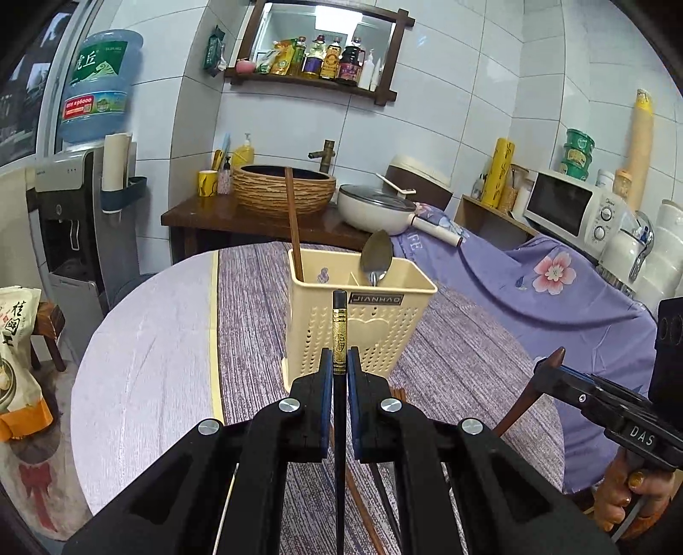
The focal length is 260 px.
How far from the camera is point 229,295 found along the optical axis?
1.369 ft

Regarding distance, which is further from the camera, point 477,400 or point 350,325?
point 477,400

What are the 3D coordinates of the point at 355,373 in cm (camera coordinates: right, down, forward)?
(0.6, 3.4, 10.0)

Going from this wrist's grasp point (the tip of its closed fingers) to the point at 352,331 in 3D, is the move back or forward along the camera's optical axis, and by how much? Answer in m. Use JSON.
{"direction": "forward", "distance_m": 0.118}

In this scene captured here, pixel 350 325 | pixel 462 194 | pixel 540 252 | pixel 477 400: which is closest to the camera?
pixel 350 325

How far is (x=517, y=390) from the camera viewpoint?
343 mm

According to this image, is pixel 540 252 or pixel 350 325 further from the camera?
pixel 540 252

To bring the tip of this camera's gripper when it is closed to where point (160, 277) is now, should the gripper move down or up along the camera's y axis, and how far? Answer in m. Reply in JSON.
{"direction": "up", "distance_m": 0.052}

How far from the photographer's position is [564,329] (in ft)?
1.772

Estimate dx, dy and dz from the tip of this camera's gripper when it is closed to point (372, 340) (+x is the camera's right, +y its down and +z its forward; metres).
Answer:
(0.033, 0.020, 0.133)

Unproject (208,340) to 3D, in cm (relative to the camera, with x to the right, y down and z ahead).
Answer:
(-18.2, 7.4, 32.2)

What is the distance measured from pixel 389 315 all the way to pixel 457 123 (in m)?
1.278

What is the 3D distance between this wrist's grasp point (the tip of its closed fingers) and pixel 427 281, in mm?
166

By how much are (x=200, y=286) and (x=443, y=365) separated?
428 mm

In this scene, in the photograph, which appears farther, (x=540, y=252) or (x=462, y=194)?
(x=462, y=194)

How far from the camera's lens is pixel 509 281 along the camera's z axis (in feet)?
2.430

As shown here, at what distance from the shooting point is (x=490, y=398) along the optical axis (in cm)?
32.5

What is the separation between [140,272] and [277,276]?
781mm

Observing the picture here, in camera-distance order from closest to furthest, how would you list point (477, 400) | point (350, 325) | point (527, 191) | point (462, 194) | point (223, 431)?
1. point (223, 431)
2. point (350, 325)
3. point (477, 400)
4. point (527, 191)
5. point (462, 194)

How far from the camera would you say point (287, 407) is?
0.078 meters

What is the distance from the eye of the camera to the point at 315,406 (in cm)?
8.4

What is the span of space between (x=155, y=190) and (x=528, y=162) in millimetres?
1617

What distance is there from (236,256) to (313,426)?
1.664ft

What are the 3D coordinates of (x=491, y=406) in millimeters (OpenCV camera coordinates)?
(223, 177, 311)

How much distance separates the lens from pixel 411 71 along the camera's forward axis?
888 mm

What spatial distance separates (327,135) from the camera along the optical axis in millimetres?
1043

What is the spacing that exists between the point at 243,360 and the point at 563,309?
0.816 m
